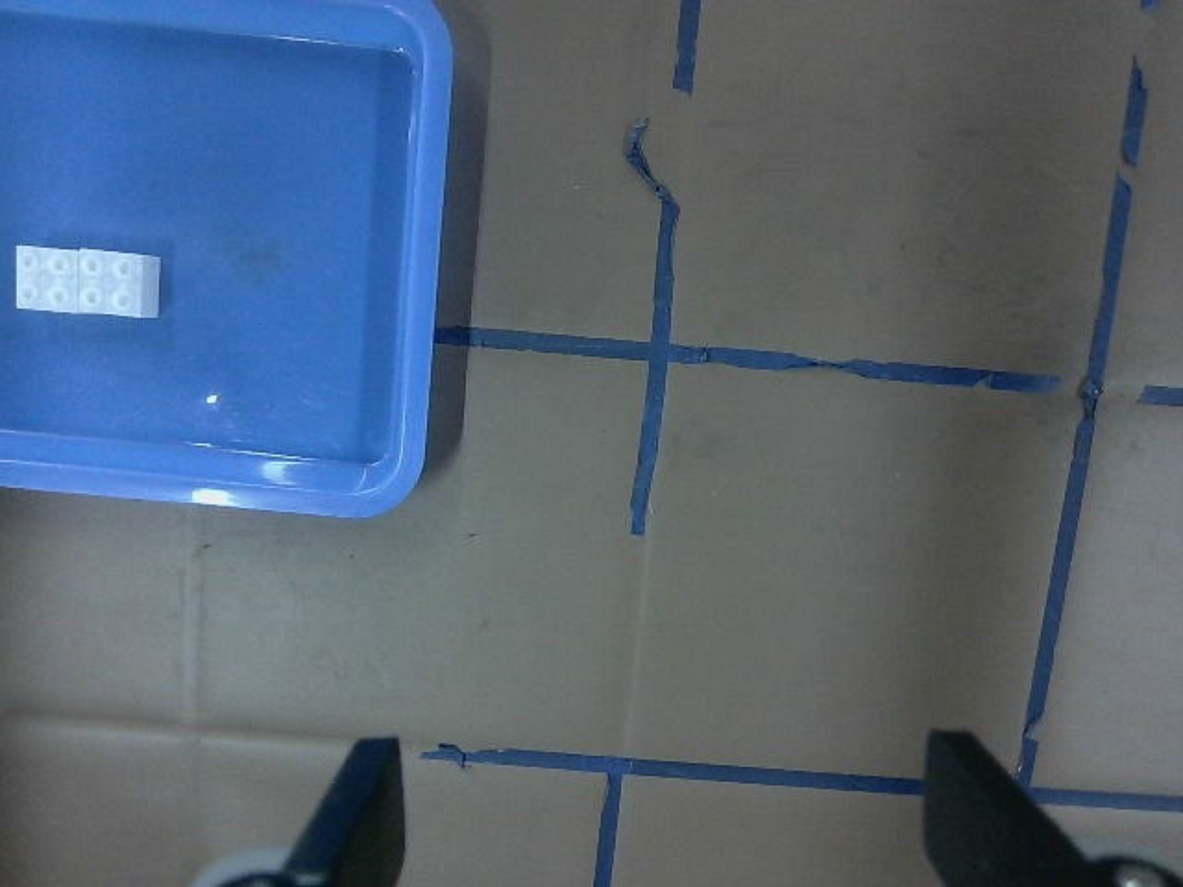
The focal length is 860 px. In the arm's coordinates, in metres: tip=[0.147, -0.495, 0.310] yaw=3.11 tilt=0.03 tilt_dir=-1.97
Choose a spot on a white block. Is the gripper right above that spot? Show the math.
White block: at (47, 272)
Where the gripper would land: (612, 500)
Gap right in the image ≈ -0.286 m
Gap up in the image ≈ 0.128 m
Image right, in the arm's axes = (cos(yaw), sin(yaw)) = (cos(3.11), sin(3.11)) = (-1.000, 0.032)
Image up, in the arm's axes = (-sin(yaw), cos(yaw)) = (-0.032, -1.000)
Move = gap right × image right + gap up × image up = -0.286 × (-1.000, 0.032) + 0.128 × (-0.032, -1.000) = (0.282, -0.137) m
Goal = tip + move = (0.147, -0.495) + (0.282, -0.137) = (0.429, -0.632) m
Length of the move = √(0.282² + (-0.137)²) = 0.314 m
Lined up (within 0.02 m)? 0.314 ≥ 0.02, so no
